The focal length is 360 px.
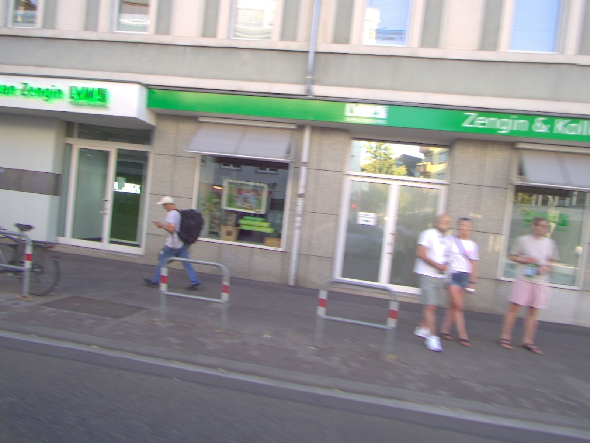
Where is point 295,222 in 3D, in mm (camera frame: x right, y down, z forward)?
(17, 14, 7685)

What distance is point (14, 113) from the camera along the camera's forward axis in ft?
29.8

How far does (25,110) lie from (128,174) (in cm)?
263

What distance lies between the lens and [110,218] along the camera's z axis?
8931 millimetres

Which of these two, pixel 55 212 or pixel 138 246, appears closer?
pixel 55 212

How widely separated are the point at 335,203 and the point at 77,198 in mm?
6897

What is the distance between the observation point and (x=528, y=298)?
4.95 m

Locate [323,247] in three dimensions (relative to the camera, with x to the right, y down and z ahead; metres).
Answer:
(0.60, 0.54, 7.61)

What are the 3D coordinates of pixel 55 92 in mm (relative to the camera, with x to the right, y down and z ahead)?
(-5021, -2592, 7975)

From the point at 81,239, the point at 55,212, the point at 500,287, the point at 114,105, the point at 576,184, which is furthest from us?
the point at 81,239

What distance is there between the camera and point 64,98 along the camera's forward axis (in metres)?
8.03

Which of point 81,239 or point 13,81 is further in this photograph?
point 81,239

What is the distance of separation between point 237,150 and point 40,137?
513 centimetres

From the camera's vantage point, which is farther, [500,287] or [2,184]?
[2,184]

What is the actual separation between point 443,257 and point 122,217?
8.90 metres

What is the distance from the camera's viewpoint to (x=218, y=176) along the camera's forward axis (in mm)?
16370

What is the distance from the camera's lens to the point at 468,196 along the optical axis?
7.04 meters

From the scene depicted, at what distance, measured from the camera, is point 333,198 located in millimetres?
7563

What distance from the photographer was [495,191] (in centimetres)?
695

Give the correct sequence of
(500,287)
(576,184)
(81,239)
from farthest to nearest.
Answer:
(81,239) > (500,287) > (576,184)

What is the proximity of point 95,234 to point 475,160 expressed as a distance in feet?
32.6

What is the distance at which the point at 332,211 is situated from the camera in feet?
24.8

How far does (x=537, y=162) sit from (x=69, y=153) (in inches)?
414
